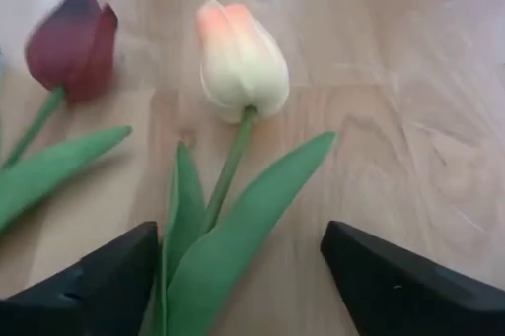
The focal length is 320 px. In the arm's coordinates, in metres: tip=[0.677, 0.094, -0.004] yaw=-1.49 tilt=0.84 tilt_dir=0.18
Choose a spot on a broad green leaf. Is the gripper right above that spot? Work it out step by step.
Broad green leaf: pixel (216, 260)
Where the gripper would land: (245, 232)
Error right in the image ≈ -0.009 m
Error up in the image ≈ -0.010 m
Image right, in the arm's axes = (cos(yaw), sin(yaw)) = (cos(-1.49), sin(-1.49)) = (0.081, -0.997)
Image up, in the arm's axes = (-sin(yaw), cos(yaw)) = (0.997, 0.081)
Move = error right × image right + error up × image up = -0.009 × (0.081, -0.997) + (-0.010) × (0.997, 0.081) = (-0.011, 0.008) m
New position = tip + move = (0.677, 0.094) + (-0.011, 0.008) = (0.666, 0.102) m
Length of the move = √((-0.011)² + 0.008²) = 0.014 m
Lined up (within 0.02 m)? 0.014 < 0.02, so yes
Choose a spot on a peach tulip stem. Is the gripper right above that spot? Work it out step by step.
Peach tulip stem: pixel (243, 137)
Where the gripper would land: (245, 232)
Error right in the image ≈ 0.001 m
Error up in the image ≈ 0.034 m
Image right, in the arm's axes = (cos(yaw), sin(yaw)) = (cos(-1.49), sin(-1.49)) = (0.081, -0.997)
Image up, in the arm's axes = (-sin(yaw), cos(yaw)) = (0.997, 0.081)
Move = error right × image right + error up × image up = 0.001 × (0.081, -0.997) + 0.034 × (0.997, 0.081) = (0.034, 0.002) m
New position = tip + move = (0.677, 0.094) + (0.034, 0.002) = (0.711, 0.096) m
Length of the move = √(0.034² + 0.002²) = 0.034 m
Lined up (within 0.02 m)? 0.034 ≥ 0.02, so no
